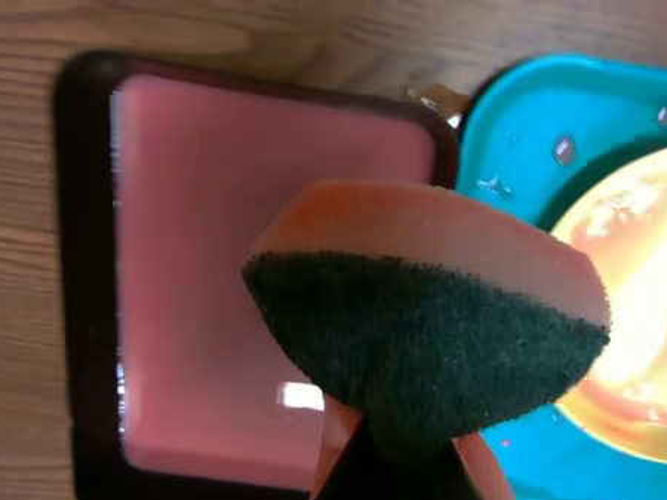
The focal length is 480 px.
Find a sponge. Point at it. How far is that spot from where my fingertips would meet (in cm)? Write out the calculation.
Where the fingertips would meet: at (393, 438), depth ≈ 9.5 cm
Sponge: at (435, 309), depth ≈ 6.5 cm
Ahead = object depth − fingertip depth = 6.5 − 9.5 = -3.0 cm
Right of the fingertips ≈ 0.6 cm
Down from the fingertips ≈ -2.8 cm
Total distance = √(ahead² + right² + down²) = √((-3.0)² + 0.6² + (-2.8)²) = 4.1 cm
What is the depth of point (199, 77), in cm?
24.4
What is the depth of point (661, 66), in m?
0.246
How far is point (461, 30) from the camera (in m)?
0.241
